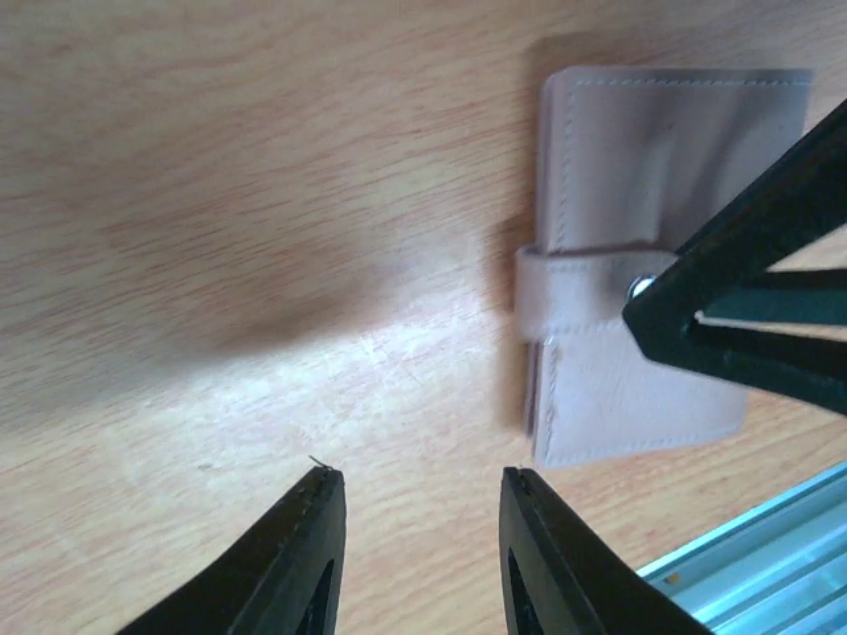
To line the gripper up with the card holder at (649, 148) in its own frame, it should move 2.2 inches to the right and 2.1 inches up.
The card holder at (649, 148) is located 3.8 inches from the end effector's fingertips.
